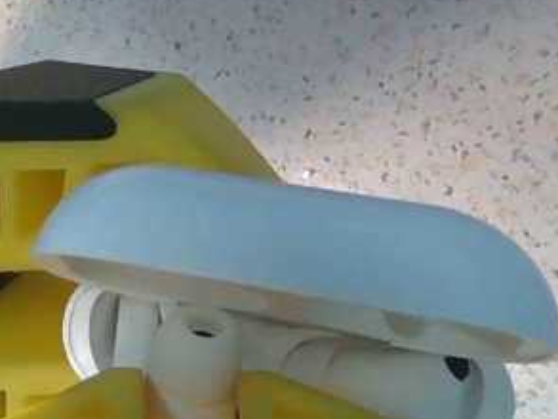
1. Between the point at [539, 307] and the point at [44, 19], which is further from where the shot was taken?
point at [44, 19]
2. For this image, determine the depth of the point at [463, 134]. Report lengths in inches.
11.0
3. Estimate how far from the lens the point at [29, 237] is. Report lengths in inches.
4.2
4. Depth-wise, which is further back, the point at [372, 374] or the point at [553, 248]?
point at [553, 248]
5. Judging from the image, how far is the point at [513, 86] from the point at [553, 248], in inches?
2.3
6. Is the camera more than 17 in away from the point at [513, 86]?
No.
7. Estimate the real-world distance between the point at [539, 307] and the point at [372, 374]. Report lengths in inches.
1.0
